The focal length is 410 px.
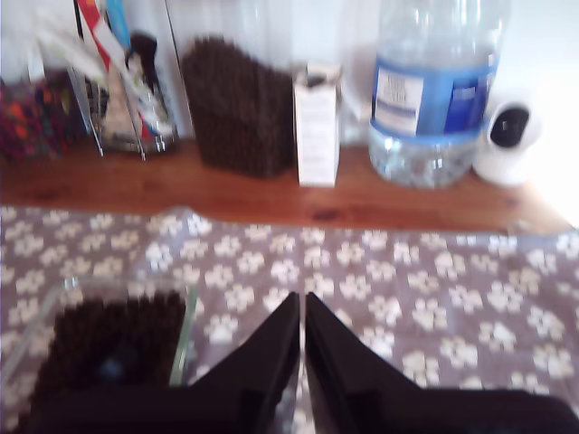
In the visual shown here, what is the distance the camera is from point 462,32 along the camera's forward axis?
1.574ft

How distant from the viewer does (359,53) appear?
0.612m

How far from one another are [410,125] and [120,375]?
0.424 m

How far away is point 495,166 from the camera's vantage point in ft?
1.879

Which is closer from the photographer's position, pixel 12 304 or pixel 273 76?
pixel 12 304

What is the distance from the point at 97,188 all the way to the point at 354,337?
1.981ft

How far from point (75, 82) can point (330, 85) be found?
46.9 cm

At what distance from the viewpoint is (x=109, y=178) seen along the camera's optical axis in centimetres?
63.6

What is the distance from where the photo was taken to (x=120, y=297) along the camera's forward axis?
35.3cm

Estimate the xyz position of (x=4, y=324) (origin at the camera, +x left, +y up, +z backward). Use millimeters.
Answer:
(282, -101, -396)

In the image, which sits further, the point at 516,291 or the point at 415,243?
the point at 415,243

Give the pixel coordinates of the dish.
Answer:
[185,330]

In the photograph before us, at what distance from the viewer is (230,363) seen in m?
0.088

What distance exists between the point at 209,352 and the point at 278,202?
253 mm

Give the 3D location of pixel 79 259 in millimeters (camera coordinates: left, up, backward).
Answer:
(248, -47, -472)

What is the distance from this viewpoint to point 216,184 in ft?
2.004

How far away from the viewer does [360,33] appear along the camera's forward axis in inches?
23.42

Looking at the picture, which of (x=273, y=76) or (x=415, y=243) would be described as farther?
(x=273, y=76)
